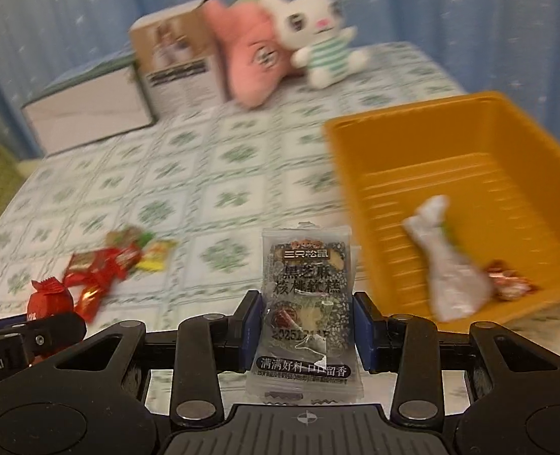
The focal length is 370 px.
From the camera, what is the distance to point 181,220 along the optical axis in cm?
43.2

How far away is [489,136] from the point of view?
1.246ft

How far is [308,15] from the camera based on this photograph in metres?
0.54

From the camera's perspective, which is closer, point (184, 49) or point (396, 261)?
point (396, 261)

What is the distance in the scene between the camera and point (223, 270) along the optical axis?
0.36 metres

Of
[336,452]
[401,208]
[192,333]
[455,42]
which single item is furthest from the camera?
[455,42]

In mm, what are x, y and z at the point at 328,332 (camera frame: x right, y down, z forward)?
(17, 37, 130)

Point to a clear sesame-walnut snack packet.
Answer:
[305,305]

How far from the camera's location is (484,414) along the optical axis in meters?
0.05

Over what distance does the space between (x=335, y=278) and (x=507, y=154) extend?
321 millimetres

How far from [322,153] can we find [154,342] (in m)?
0.40

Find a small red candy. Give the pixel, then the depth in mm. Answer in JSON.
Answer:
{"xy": [508, 282], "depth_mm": 251}

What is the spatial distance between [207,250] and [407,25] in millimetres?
688

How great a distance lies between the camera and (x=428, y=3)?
69.5 cm

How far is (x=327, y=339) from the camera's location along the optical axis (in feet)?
0.42

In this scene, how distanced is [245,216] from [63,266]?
244mm

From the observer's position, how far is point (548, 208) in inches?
11.53

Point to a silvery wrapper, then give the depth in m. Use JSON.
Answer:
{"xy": [446, 264], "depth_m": 0.271}

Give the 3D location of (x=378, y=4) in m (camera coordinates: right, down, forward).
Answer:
(0.200, -0.466, 0.679)

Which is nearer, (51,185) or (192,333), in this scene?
(192,333)
